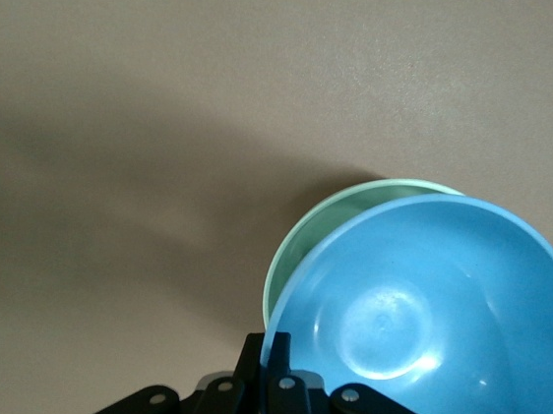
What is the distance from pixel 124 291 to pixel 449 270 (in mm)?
200

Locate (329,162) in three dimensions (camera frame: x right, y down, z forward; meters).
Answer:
(0.032, -0.027, 0.231)

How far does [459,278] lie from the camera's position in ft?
0.519

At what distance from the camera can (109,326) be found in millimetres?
261

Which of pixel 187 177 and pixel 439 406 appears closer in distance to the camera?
pixel 439 406

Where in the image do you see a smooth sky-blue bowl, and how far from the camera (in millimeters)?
(437,316), 166 millimeters

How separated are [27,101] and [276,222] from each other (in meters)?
0.161

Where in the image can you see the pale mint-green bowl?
[313, 241]

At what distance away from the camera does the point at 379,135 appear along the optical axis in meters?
0.227

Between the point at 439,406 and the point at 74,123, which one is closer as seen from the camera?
the point at 439,406

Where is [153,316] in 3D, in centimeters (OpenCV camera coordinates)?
(-8.2, 7.4, 25.8)

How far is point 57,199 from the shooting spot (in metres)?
0.239

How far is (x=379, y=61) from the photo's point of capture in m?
0.216

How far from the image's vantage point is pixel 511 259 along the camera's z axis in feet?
0.463

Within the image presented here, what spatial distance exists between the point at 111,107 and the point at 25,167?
6.6 cm

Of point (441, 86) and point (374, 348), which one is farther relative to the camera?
point (441, 86)

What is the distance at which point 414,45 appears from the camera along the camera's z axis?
0.702 ft

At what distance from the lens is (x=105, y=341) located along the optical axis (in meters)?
0.264

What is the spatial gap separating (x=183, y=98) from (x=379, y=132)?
11.7 cm
